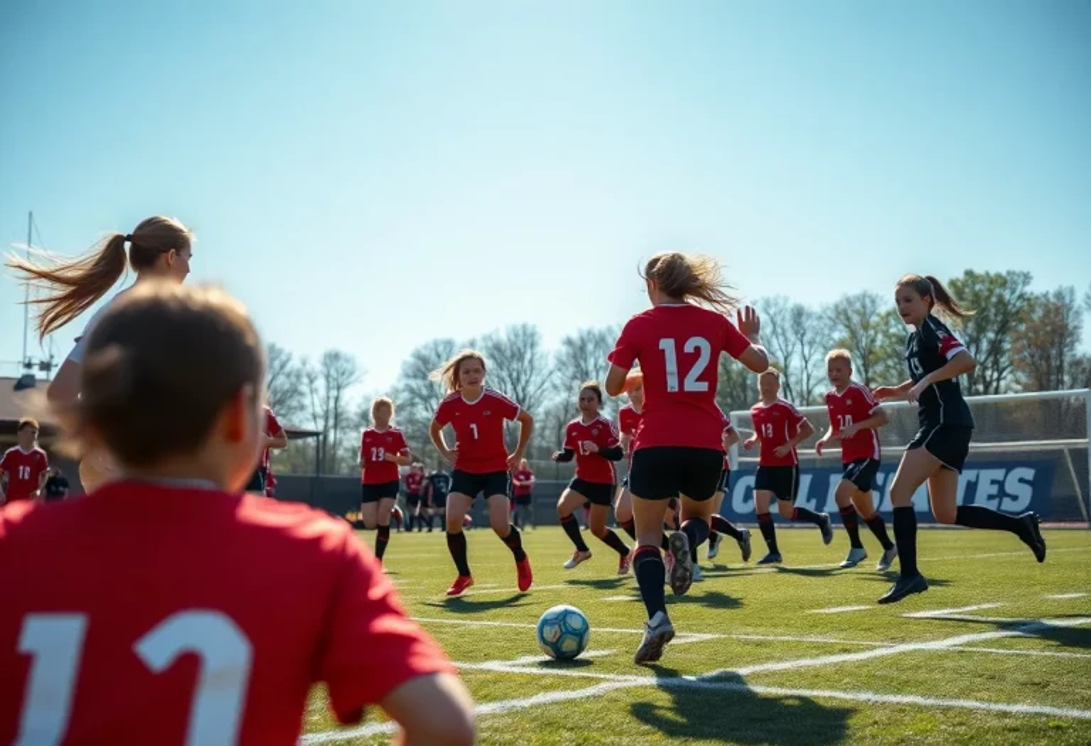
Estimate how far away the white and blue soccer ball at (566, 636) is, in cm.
592.2
